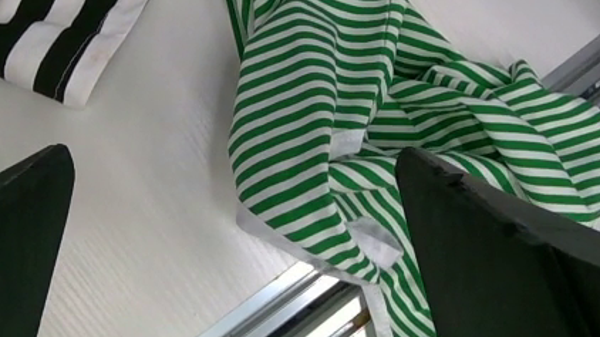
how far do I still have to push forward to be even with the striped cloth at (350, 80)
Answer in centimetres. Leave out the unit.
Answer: 13.0
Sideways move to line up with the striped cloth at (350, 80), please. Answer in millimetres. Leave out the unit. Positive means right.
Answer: 60
